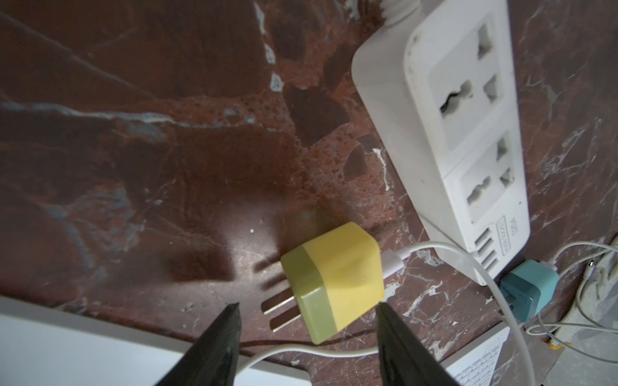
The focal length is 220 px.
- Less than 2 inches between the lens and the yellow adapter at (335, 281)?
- no
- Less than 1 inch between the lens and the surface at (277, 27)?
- no
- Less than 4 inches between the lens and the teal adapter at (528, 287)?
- no
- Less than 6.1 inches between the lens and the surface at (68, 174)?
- yes
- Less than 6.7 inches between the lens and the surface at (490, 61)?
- yes
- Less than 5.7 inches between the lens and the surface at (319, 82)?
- yes
